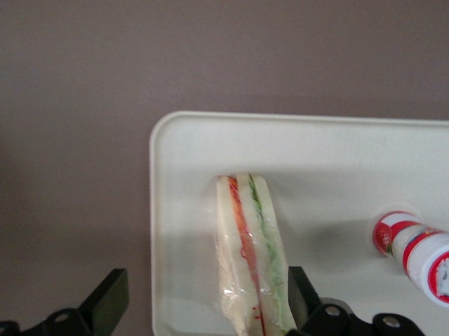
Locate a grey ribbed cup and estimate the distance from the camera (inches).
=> not in this picture
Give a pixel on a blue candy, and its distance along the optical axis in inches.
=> not visible
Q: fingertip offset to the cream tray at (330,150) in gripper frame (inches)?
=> 4.6 to the right, 2.2 up, 4.6 forward
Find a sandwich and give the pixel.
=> (250,260)
